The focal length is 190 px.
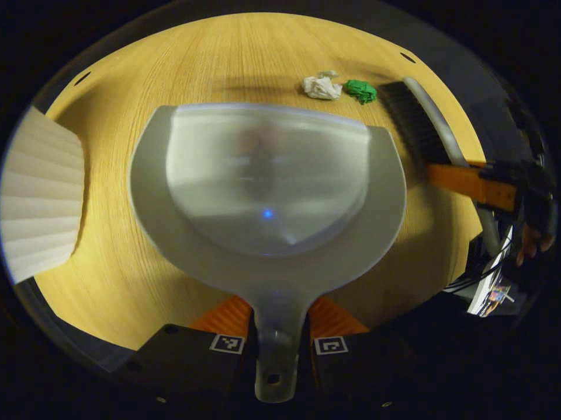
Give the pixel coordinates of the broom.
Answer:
(426, 125)

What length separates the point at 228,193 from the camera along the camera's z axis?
152mm

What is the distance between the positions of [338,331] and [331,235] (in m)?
0.100

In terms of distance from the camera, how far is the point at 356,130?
16.6 centimetres

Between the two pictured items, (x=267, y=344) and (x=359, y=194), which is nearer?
(x=267, y=344)

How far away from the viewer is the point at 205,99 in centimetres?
15.3

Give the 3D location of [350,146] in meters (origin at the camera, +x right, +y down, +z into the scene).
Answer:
(0.071, -0.073, 0.168)

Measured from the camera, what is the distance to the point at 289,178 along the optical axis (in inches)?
6.29

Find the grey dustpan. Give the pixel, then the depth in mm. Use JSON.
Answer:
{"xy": [266, 181], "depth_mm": 157}

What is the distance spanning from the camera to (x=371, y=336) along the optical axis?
2.45 inches

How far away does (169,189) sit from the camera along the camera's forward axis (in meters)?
0.140

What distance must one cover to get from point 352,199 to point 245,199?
0.328ft

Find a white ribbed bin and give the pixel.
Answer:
(41, 198)

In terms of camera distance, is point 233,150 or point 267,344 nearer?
point 267,344

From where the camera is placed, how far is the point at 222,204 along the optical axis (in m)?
0.151

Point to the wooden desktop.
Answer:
(102,256)

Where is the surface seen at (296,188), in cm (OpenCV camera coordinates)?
(1.4, -2.1, 16.1)

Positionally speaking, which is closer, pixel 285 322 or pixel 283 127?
pixel 285 322

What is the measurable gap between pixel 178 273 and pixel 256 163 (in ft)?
0.441

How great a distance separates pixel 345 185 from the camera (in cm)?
16.8

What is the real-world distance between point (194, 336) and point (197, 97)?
23.1 centimetres
